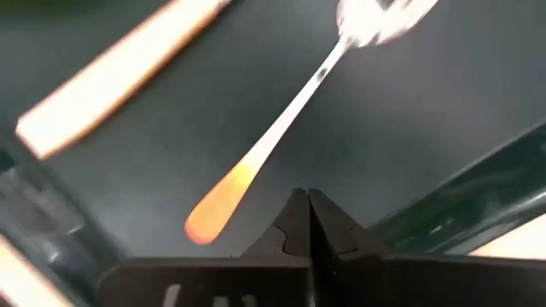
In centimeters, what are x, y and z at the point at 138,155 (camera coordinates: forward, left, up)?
(14.3, 7.1, 0.0)

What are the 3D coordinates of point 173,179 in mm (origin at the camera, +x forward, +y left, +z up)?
(144, 53, -12)

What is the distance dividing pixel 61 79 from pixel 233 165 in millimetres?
96

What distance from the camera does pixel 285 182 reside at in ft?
0.450

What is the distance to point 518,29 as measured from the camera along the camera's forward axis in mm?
108

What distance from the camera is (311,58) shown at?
12.1cm

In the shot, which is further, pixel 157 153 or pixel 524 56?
pixel 157 153

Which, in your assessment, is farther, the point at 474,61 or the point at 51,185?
the point at 51,185

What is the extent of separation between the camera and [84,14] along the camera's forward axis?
0.128m

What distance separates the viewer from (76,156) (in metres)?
0.147

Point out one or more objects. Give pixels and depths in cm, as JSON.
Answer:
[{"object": "spoon", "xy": [282, 128], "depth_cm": 13.1}]

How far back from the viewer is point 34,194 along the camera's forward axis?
15.0 centimetres

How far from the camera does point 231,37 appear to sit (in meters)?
0.123

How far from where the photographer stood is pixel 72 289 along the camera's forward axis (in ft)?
0.473

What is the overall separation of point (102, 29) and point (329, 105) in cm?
11.1

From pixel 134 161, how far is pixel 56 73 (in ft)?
0.186

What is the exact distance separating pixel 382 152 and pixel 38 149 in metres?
0.166

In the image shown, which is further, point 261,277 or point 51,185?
point 51,185
